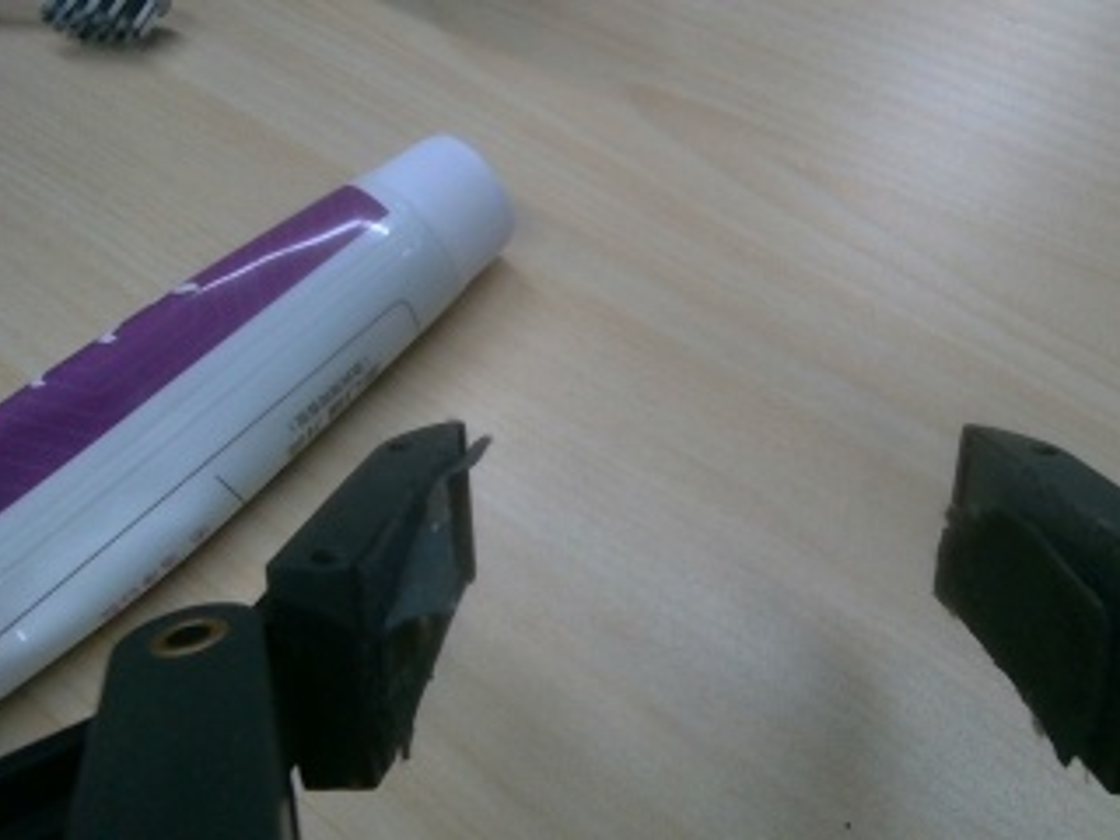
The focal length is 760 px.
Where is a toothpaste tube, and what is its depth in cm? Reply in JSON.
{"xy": [92, 481], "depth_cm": 11.8}
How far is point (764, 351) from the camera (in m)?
0.16
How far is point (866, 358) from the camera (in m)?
0.16
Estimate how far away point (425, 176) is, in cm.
14.4
